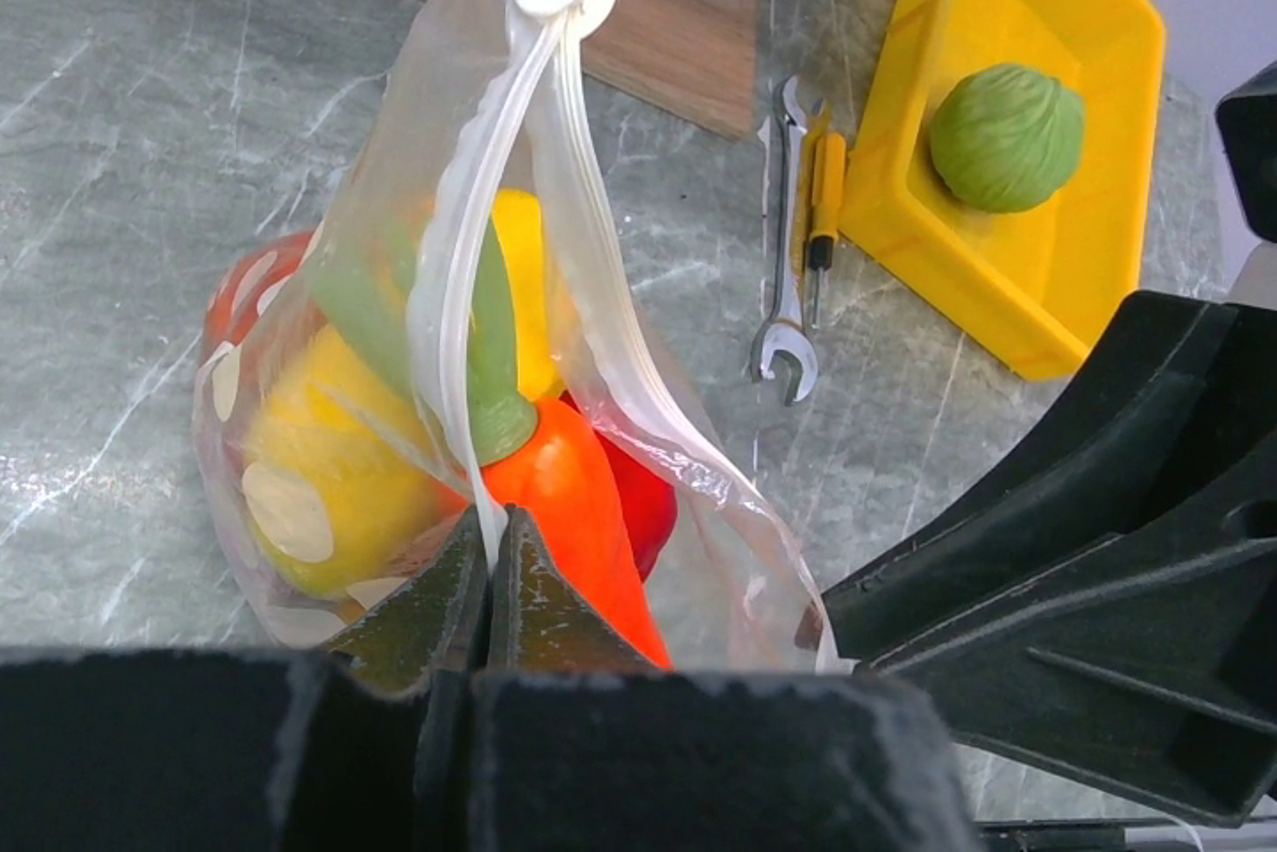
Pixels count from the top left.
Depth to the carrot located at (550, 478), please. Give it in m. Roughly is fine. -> Roughly 0.16 m
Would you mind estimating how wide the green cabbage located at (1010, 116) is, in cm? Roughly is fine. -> Roughly 10 cm
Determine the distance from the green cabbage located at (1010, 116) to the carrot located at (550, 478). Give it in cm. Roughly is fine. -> Roughly 51 cm
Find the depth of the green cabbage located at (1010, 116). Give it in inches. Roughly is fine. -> Roughly 20 in
